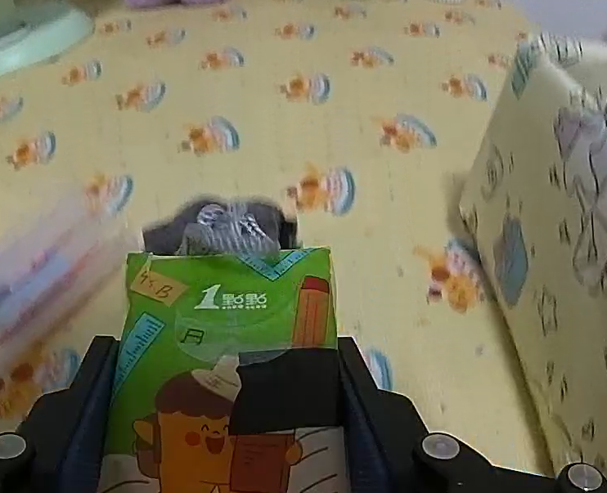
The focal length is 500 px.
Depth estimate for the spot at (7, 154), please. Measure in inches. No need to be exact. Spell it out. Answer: eleven inches
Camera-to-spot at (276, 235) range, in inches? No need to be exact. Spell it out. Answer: seven inches
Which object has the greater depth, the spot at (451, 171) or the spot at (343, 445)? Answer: the spot at (451, 171)
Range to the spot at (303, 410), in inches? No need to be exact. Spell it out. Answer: four inches
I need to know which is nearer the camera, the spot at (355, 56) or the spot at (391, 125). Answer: the spot at (391, 125)
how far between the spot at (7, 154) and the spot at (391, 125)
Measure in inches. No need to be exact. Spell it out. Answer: ten inches
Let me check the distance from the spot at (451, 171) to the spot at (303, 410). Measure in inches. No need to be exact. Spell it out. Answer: eight inches
